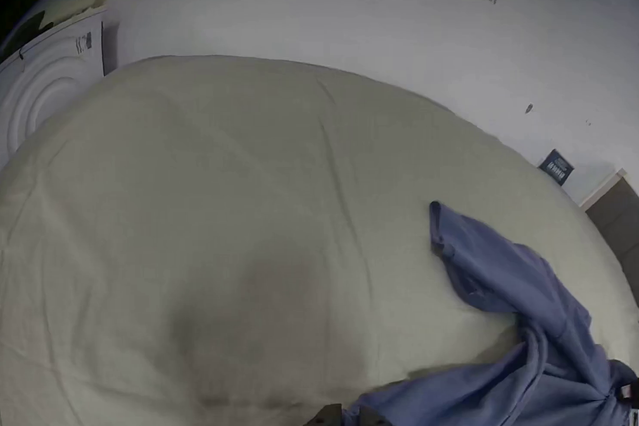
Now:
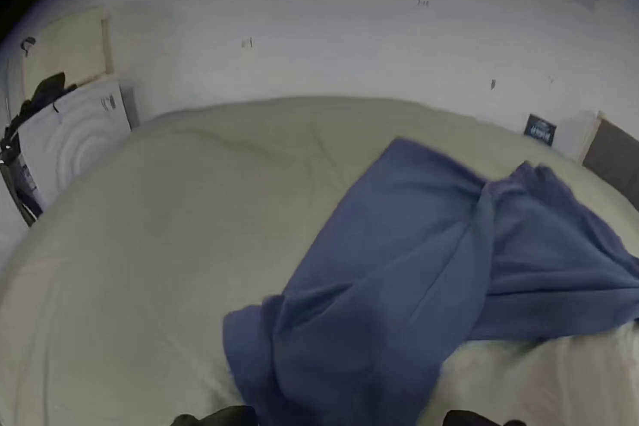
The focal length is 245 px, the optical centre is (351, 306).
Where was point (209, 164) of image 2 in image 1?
[159, 191]
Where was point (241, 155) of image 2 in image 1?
[210, 182]
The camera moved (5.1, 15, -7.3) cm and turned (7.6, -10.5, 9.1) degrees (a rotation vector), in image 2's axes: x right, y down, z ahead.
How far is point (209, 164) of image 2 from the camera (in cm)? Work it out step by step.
Same point in image 1: (159, 191)
Lens distortion: too large to triangulate
Estimated depth ≈ 27.4 cm
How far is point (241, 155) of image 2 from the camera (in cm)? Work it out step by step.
Same point in image 1: (210, 182)
Lens distortion: too large to triangulate
Estimated depth ≈ 28.8 cm
